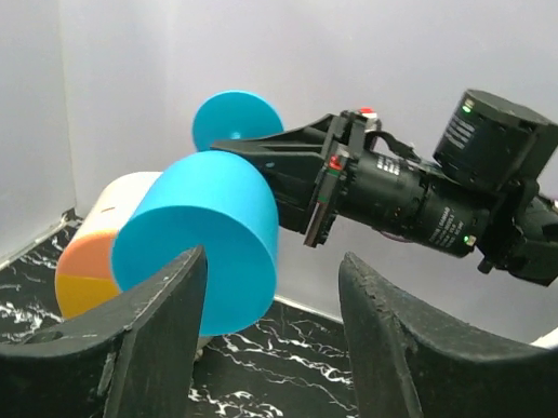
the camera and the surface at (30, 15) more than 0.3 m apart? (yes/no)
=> yes
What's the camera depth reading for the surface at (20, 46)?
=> Approximately 0.704 m.
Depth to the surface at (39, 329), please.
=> 0.672 m, roughly.
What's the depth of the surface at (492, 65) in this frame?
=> I'd say 0.555 m.
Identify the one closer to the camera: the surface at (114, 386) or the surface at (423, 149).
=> Looks like the surface at (114, 386).
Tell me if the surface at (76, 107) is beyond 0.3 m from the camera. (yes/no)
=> yes
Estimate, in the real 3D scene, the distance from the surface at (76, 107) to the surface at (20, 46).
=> Around 0.153 m.
